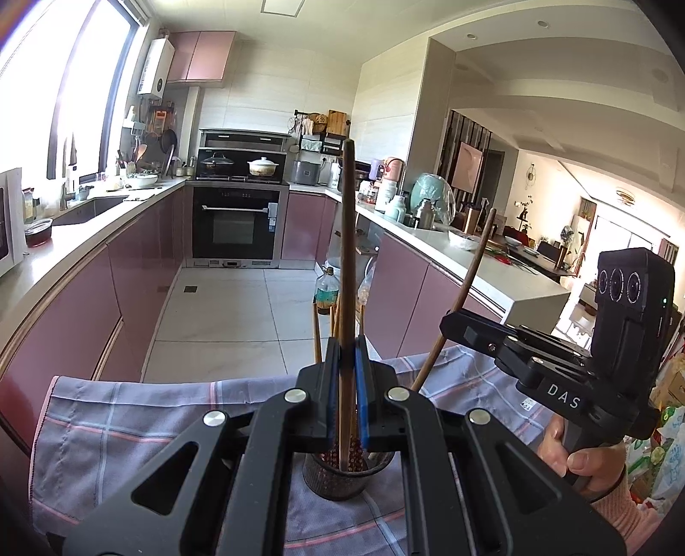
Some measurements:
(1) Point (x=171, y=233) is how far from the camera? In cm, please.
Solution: 162.4cm.
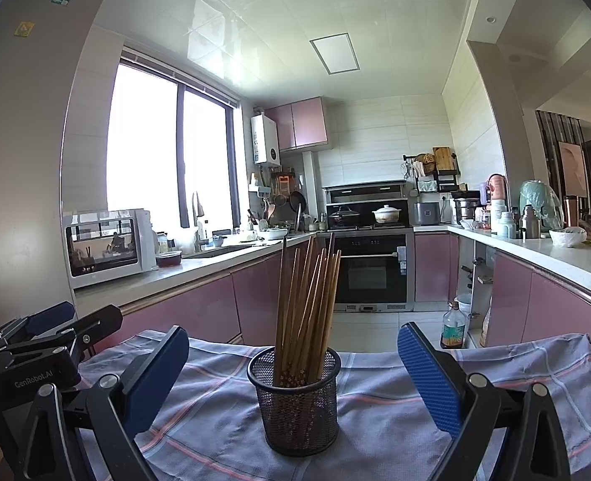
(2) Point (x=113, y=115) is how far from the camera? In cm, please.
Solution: 115.3cm.
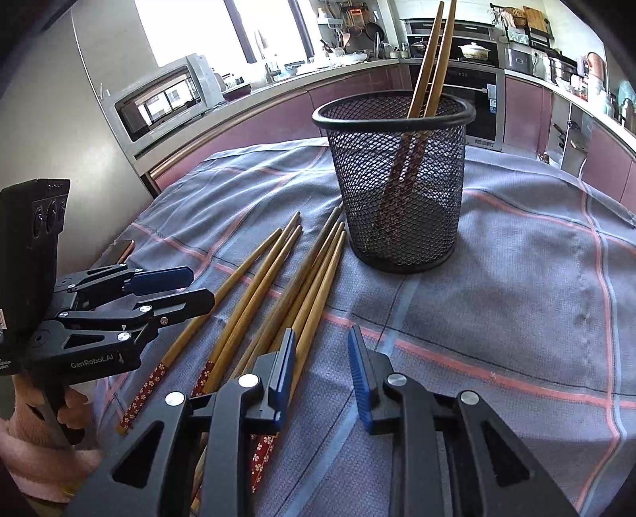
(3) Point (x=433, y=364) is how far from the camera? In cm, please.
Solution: 10.9cm.
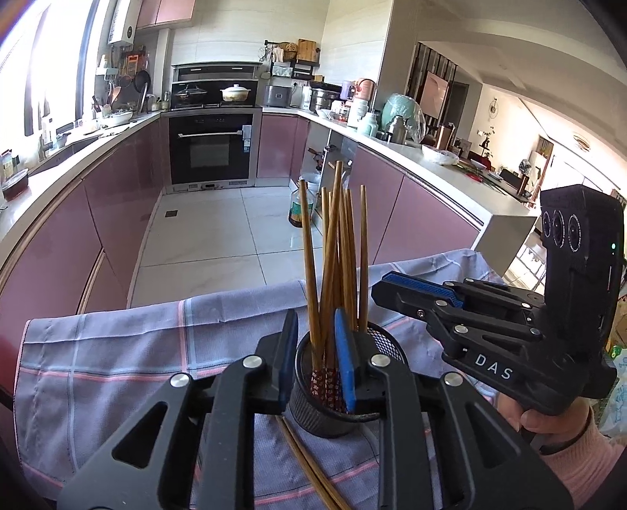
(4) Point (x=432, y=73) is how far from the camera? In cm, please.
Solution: 249.9cm.
